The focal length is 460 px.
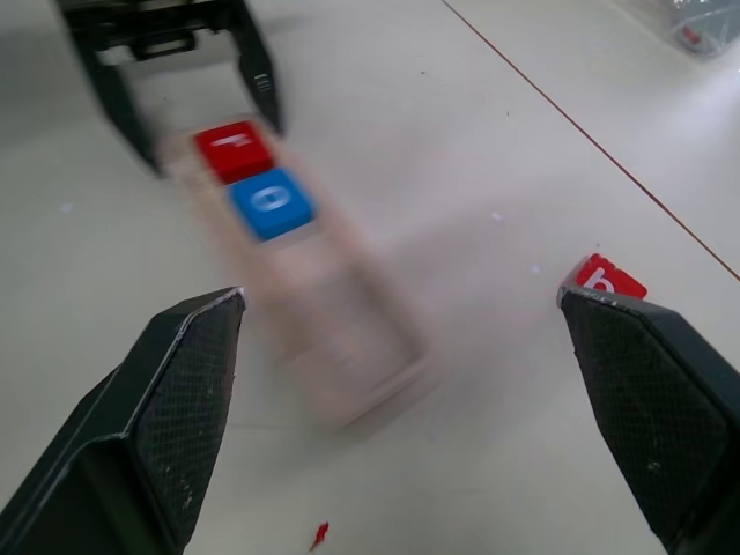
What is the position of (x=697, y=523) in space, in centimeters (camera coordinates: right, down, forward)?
(4.6, 3.4, 6.3)

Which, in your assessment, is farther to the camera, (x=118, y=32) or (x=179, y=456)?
(x=118, y=32)

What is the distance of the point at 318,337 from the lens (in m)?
0.191

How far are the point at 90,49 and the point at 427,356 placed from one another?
21.1 centimetres

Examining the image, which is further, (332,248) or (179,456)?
(332,248)

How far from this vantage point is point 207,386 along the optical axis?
78 mm

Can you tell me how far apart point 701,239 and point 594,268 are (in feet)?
0.259

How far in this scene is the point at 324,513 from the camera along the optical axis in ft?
0.501

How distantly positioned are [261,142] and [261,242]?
0.190 ft

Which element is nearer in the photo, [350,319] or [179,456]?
[179,456]

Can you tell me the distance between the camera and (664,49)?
356 millimetres

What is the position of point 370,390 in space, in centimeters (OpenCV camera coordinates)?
(0.2, 4.5, 18.2)

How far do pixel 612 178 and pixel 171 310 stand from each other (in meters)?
0.267

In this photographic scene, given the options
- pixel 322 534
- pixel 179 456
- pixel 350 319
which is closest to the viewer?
pixel 179 456

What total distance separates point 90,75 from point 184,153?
0.053 m

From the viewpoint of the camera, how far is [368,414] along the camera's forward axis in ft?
0.577

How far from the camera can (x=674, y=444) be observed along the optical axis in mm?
66

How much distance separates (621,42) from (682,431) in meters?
0.388

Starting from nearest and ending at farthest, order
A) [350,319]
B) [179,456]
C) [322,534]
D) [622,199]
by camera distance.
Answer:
[179,456], [322,534], [350,319], [622,199]

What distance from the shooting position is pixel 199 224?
209mm

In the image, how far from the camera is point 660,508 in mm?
69

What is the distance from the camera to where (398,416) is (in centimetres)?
17.7

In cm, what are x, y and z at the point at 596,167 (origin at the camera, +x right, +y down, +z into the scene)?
(13.6, -6.6, 27.0)
